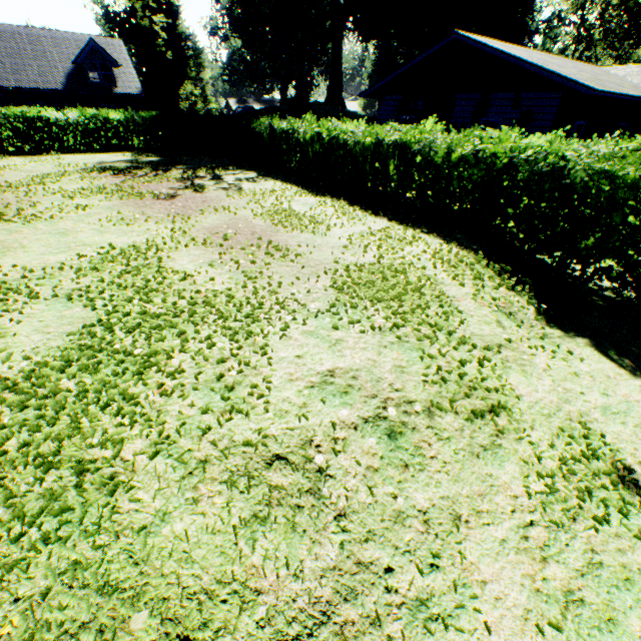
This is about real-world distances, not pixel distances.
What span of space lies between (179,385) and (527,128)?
16.8 metres

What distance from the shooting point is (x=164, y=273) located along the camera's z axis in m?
6.09

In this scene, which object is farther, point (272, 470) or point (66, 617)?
point (272, 470)

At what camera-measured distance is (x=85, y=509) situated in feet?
8.13

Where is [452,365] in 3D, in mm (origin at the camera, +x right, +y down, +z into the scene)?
(1755, 594, 4270)

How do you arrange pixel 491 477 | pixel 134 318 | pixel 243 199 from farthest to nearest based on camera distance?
pixel 243 199
pixel 134 318
pixel 491 477

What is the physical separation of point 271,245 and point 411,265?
3091mm

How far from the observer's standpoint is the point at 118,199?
11.0m

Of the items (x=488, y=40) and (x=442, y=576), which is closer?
(x=442, y=576)

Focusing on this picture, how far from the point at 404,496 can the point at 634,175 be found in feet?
23.8

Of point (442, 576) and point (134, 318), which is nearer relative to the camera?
point (442, 576)

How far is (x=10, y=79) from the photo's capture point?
24.6 m

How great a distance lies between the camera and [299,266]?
6.45 m

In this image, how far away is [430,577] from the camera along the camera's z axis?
2867 millimetres

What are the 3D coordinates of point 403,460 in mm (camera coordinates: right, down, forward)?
(881, 1489, 3416)

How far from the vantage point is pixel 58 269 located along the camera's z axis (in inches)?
248

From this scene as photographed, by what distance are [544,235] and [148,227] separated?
396 inches

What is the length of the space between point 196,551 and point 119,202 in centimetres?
1145

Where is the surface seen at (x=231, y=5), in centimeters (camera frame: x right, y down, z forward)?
(-1591, -5654, 5753)

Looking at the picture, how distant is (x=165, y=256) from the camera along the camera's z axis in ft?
22.2

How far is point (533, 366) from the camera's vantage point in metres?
4.97

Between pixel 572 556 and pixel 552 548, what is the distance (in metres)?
0.17

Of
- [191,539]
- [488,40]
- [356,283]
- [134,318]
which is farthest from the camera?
[488,40]
